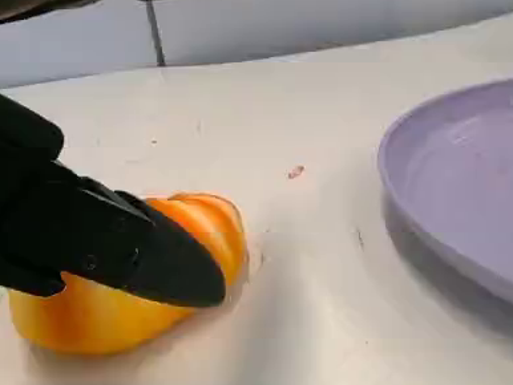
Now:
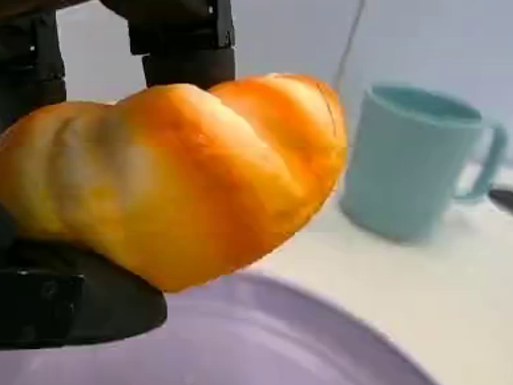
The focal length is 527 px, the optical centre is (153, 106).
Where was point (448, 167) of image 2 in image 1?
out of view
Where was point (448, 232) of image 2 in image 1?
out of view
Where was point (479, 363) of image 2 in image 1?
out of view
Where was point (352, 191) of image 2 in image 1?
out of view
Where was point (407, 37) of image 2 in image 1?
out of view
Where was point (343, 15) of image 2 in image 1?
out of view
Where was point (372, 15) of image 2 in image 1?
out of view
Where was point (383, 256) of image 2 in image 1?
out of view
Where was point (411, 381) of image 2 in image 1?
out of view
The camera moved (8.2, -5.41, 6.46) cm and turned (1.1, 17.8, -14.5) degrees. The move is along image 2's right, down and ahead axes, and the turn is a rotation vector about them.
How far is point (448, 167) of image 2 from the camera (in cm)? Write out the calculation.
Match in image 1: out of view, so can't triangulate
Estimated depth ≈ 31.4 cm
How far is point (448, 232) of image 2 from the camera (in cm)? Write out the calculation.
Match in image 1: out of view, so can't triangulate
Estimated depth ≈ 36.6 cm
